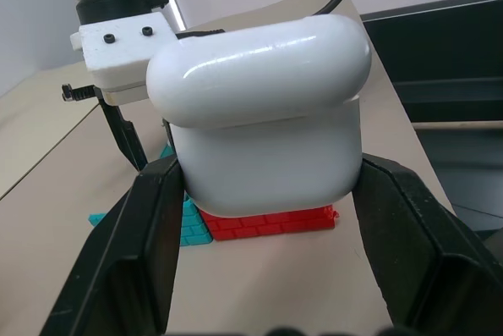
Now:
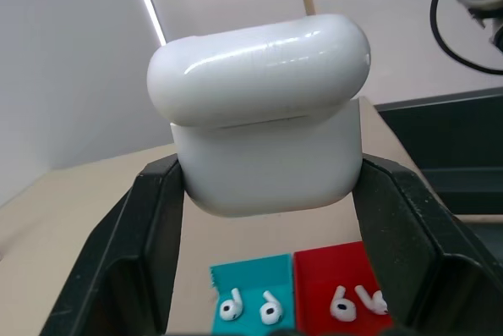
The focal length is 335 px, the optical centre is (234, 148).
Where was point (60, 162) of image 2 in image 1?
[47, 64]
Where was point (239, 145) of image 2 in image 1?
moved
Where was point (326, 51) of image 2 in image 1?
moved
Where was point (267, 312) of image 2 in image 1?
hidden
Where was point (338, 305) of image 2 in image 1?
hidden
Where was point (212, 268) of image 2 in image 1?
hidden
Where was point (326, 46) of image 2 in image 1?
moved
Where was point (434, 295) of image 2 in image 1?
on the gripper
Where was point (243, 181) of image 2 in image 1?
moved
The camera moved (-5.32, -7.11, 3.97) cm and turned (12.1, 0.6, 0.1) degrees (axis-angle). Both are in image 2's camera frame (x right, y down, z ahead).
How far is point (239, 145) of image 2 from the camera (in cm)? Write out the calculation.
Same point in image 1: it moved, so can't triangulate
Depth ≈ 8.4 cm
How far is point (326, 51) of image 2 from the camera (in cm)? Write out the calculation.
Same point in image 1: it moved, so can't triangulate
Depth ≈ 6.8 cm
